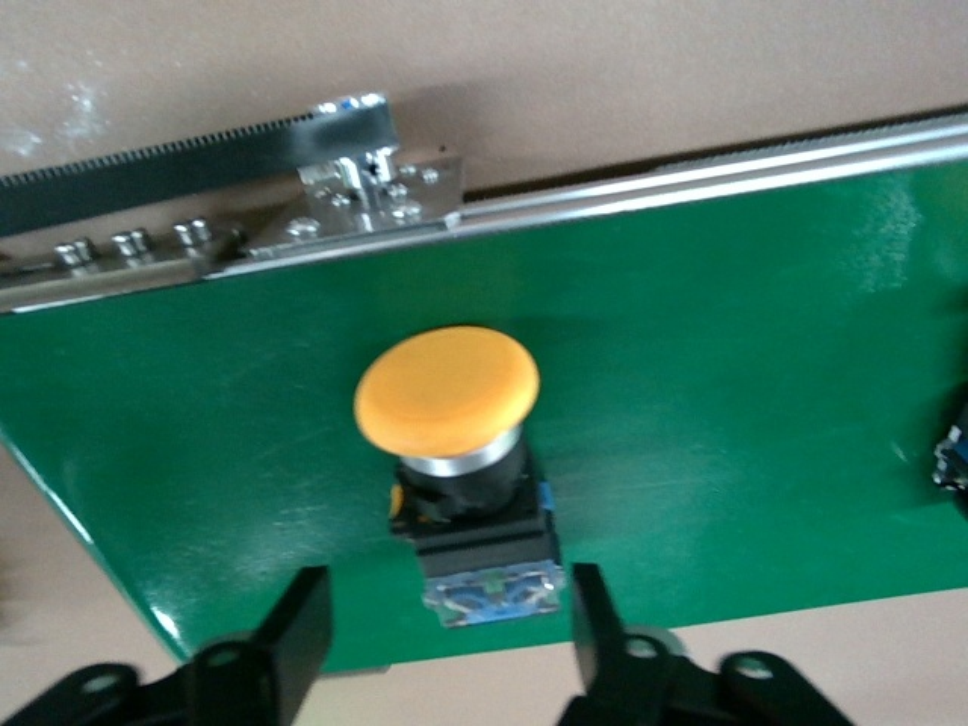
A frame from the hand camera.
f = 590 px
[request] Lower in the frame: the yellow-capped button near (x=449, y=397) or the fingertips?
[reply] The fingertips.
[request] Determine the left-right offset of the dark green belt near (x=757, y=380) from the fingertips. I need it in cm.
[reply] Right: 7.8 centimetres.
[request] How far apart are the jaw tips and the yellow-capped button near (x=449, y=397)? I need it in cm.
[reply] 6.9 centimetres.
